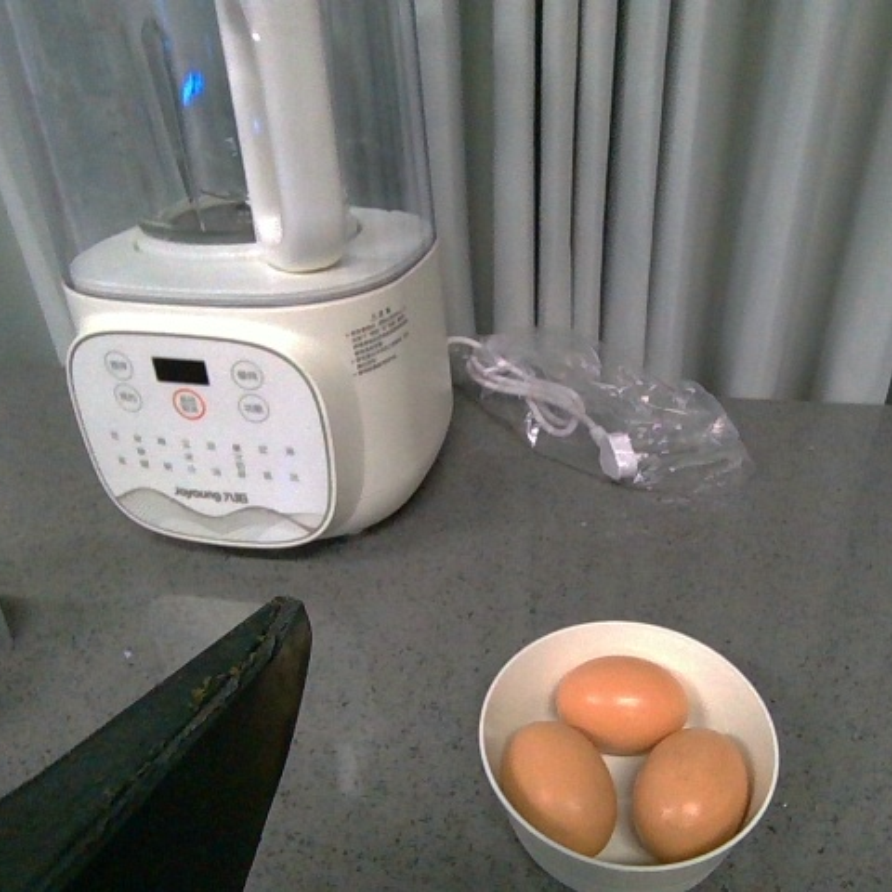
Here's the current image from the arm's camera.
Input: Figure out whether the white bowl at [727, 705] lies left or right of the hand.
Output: right
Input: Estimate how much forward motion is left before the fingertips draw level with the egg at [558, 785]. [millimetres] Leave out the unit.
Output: 105
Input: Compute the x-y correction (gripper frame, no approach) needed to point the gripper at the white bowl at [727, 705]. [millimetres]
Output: right by 74, down by 184
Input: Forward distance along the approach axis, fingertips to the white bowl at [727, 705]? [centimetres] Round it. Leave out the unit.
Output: 15
